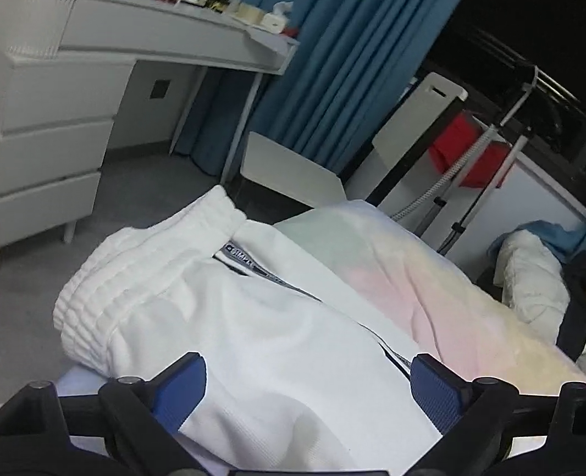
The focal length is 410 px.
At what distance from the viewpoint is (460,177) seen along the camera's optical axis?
5.185 feet

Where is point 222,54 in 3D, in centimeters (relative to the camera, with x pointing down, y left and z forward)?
(-65.7, 25.5, 135.6)

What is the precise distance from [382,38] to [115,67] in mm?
1172

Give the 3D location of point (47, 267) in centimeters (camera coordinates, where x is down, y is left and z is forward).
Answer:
(8.4, 78.2, 113.8)

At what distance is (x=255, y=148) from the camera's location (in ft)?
4.787

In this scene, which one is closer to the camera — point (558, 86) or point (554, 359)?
point (554, 359)

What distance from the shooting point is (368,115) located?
171.0cm

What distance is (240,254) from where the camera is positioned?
0.370 m

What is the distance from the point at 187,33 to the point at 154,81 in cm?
69.2

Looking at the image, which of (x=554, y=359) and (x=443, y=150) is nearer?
(x=554, y=359)

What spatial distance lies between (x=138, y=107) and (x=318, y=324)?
177.1 centimetres

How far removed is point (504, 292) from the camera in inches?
46.89

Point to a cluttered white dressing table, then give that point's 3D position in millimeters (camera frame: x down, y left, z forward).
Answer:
(150, 27), at (-596, 404, 1001)

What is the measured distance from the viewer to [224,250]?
0.362m

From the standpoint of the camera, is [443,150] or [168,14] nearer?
[168,14]

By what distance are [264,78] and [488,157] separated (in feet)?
3.683

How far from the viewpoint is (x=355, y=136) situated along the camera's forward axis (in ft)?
5.654

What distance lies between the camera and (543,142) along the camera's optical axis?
1567 mm

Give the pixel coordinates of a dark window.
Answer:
[579,17]

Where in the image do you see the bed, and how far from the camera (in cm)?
[458,286], 66.5 cm
